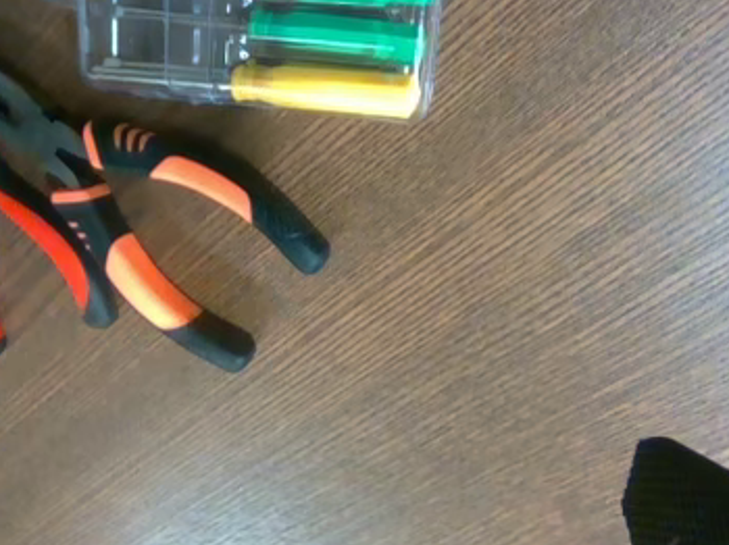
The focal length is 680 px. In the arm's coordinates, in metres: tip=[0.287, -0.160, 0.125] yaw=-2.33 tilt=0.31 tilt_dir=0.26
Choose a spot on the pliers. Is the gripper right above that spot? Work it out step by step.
Pliers: at (90, 150)
Going straight down, the gripper lands at: (411, 225)
Error right in the picture ≈ -0.108 m
Error up in the picture ≈ 0.022 m
Picture right, in the arm's axes = (cos(yaw), sin(yaw)) = (cos(-2.33), sin(-2.33)) = (-0.688, -0.725)
Picture up, in the arm's axes = (-sin(yaw), cos(yaw)) = (0.725, -0.688)
Move = error right · picture right + error up · picture up = -0.108 · (-0.688, -0.725) + 0.022 · (0.725, -0.688) = (0.090, 0.063) m
Target = tip + move = (0.287, -0.160) + (0.090, 0.063) = (0.377, -0.097) m
Length of the move = √(0.090² + 0.063²) = 0.110 m
Lined up (within 0.02 m)? 0.110 ≥ 0.02, so no
